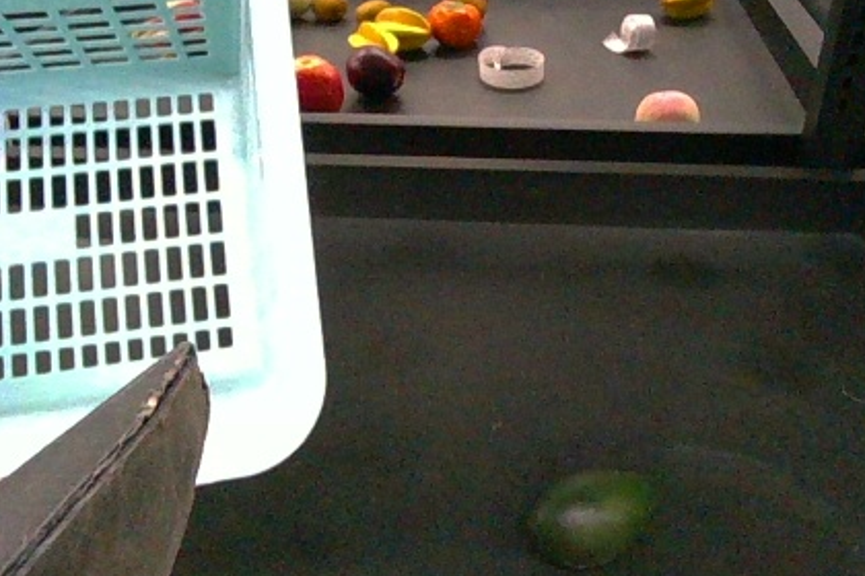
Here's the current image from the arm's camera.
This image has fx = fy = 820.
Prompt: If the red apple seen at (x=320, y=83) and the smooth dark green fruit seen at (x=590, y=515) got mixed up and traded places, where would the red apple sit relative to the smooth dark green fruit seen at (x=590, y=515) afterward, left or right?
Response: right

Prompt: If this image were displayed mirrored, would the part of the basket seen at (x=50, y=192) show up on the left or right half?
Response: right

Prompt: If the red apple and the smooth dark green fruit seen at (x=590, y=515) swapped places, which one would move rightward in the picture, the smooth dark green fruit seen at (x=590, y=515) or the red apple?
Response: the red apple

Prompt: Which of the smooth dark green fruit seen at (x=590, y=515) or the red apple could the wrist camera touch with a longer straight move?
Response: the red apple

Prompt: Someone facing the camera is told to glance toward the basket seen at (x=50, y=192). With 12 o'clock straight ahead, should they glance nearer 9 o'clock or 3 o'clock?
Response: 3 o'clock

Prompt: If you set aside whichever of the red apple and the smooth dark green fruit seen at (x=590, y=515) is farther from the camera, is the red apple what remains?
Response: no

